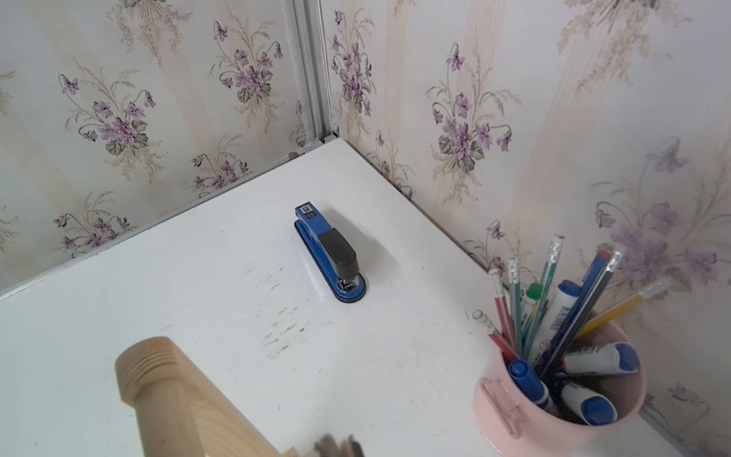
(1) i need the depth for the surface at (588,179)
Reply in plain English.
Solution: The distance from the camera to the surface at (588,179) is 334 mm.
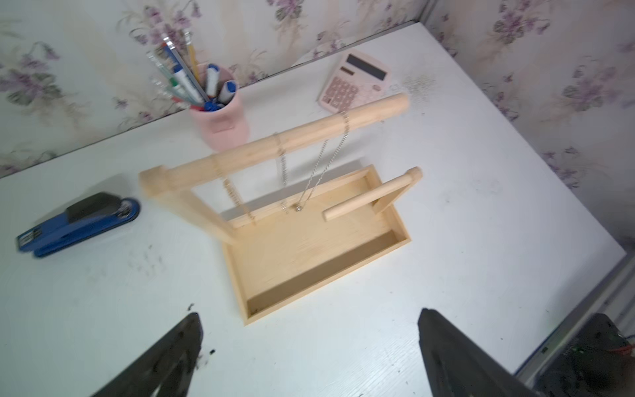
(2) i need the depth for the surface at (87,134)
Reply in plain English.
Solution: The distance from the camera to the surface at (87,134) is 420 mm.
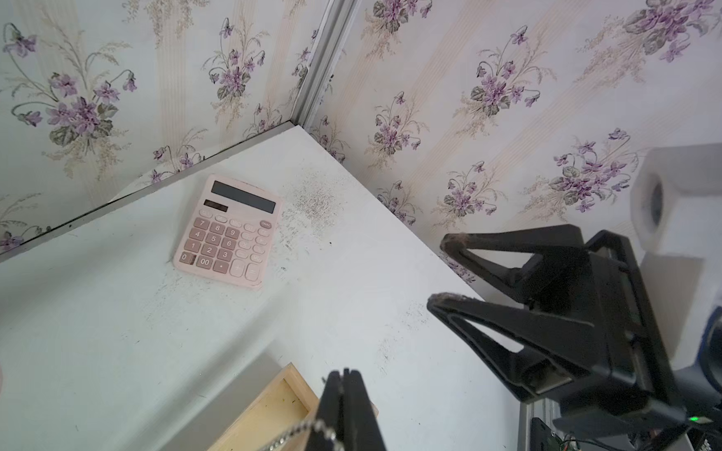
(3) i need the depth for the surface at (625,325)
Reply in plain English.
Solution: The distance from the camera to the surface at (625,325) is 141 mm.
